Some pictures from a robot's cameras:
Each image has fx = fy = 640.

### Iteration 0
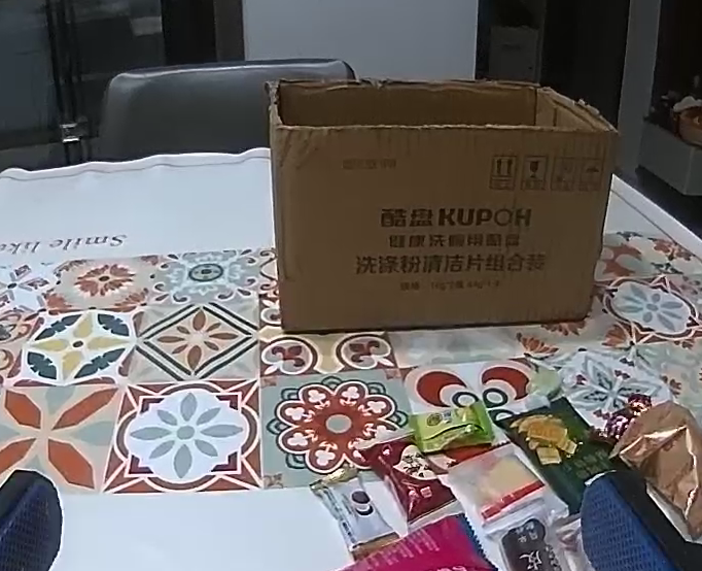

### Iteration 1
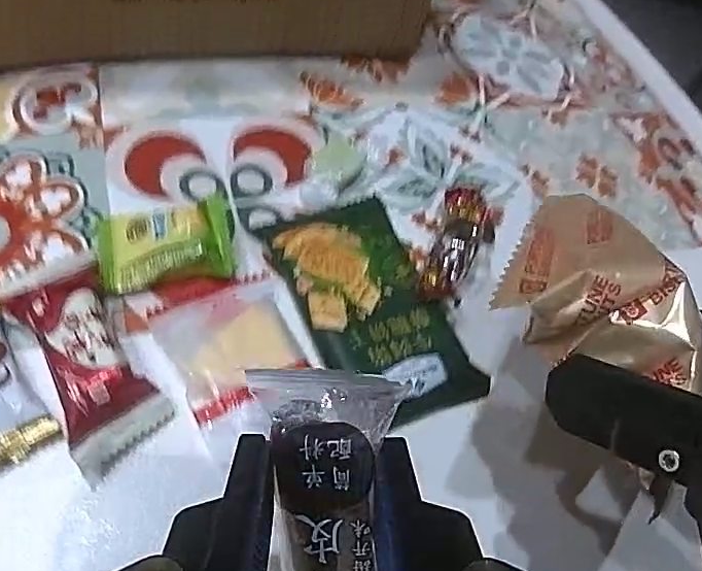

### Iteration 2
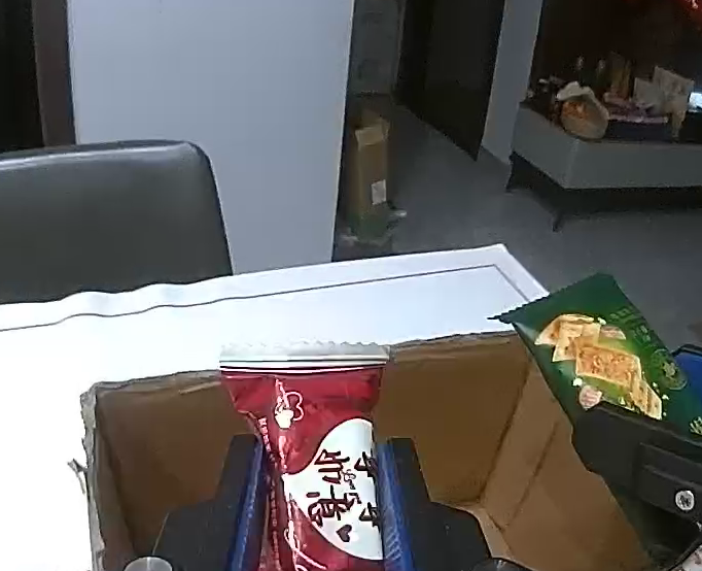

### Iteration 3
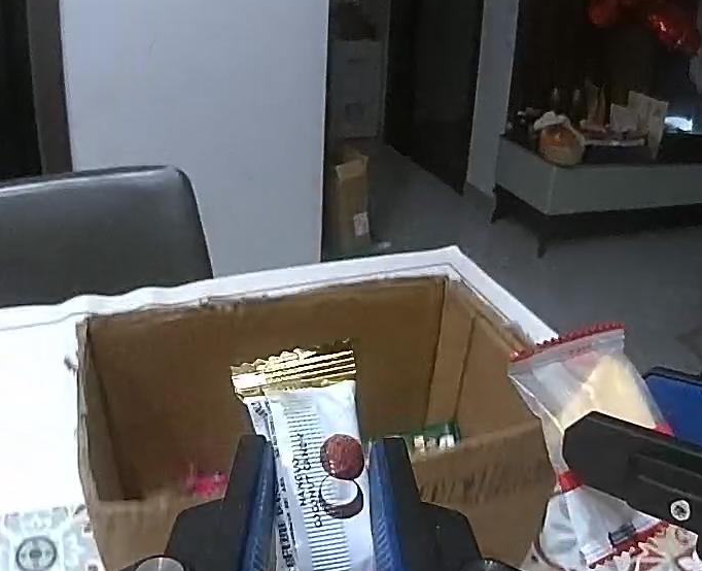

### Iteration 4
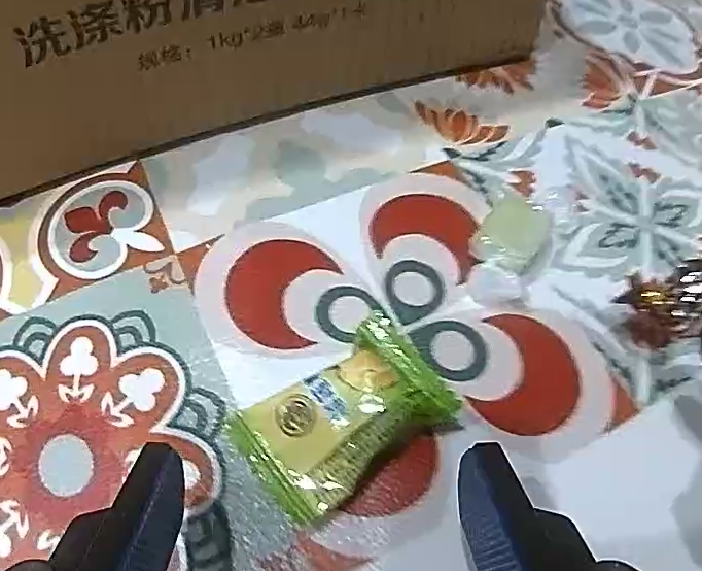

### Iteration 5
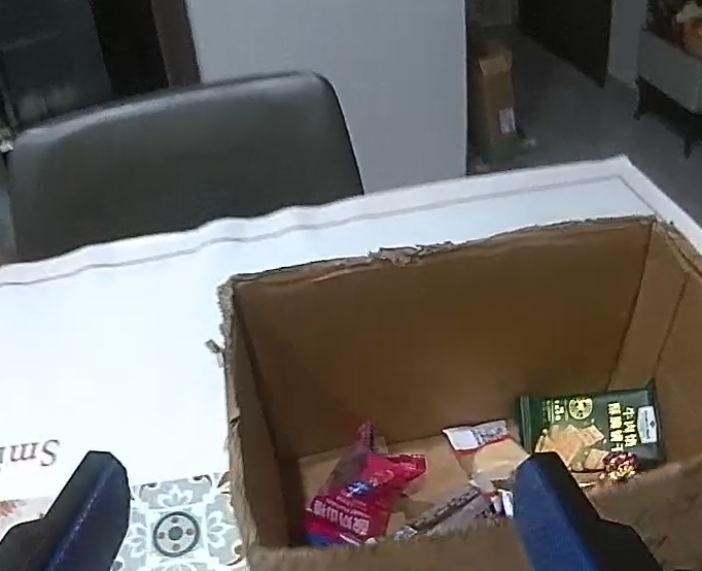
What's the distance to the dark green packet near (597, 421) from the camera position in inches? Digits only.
13.6
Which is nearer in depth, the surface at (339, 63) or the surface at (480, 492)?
surface at (480, 492)
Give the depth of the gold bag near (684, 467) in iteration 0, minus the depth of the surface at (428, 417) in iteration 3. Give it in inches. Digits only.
-6.6
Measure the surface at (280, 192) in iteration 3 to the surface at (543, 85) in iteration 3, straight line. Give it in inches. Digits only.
61.7
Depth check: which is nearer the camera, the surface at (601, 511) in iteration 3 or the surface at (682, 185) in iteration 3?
surface at (601, 511) in iteration 3
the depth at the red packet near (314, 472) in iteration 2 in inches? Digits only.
4.6
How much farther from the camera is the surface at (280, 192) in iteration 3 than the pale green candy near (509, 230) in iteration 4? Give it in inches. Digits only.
53.8
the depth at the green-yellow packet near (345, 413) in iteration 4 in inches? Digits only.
5.4
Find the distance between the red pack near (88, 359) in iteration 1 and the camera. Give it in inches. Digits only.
6.6
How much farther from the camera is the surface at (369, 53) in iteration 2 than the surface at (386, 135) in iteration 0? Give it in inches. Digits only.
120.6
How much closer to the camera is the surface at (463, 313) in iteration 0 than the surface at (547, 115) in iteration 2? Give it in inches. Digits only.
74.2
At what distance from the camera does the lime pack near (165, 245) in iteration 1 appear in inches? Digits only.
8.0
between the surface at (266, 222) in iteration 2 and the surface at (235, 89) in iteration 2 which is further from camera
surface at (266, 222) in iteration 2
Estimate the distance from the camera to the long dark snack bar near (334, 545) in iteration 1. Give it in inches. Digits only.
4.3
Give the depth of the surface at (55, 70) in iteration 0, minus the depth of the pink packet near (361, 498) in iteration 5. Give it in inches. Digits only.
47.6
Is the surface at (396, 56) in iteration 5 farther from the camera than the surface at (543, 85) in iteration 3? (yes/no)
No
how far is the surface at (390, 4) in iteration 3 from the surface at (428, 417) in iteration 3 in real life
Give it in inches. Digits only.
133.4
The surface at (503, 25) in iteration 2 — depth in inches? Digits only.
101.1
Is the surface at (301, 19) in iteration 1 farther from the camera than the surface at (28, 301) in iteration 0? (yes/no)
No
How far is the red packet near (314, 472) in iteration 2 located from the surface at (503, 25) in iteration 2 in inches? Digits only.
110.4
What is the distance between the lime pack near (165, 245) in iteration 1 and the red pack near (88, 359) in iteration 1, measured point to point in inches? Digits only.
2.0
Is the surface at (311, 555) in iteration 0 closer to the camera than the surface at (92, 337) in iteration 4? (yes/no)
No
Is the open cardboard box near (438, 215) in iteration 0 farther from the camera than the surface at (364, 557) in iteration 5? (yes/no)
Yes
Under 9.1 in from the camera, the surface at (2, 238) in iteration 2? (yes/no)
No
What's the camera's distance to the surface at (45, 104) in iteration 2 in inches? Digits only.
45.4
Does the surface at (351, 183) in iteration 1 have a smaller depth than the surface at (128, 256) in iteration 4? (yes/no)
No
